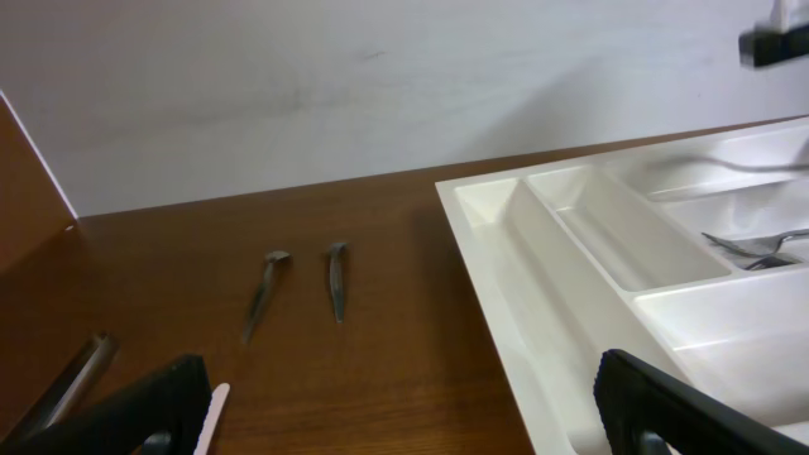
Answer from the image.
The fork at (760, 247) closer than 20 cm to the fingertips?
no
